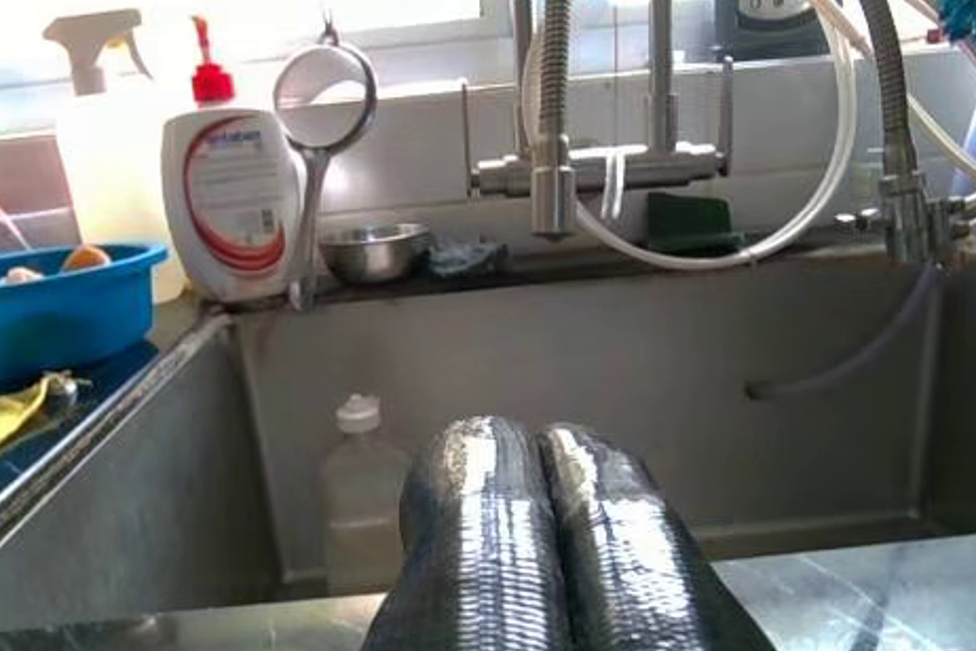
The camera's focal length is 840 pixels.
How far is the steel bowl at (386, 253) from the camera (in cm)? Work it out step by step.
Actual size ≈ 7.4 cm
Edge pixels: (326, 261), (426, 248)
Size in the image = √((426 - 326)² + (261 - 248)²) = 101 px
Distance from the camera = focal length · actual size / size in the image = 840 · 7.4 / 101 = 61.5 cm
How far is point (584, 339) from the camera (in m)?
0.638
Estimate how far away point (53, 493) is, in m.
0.327
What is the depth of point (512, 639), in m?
0.061
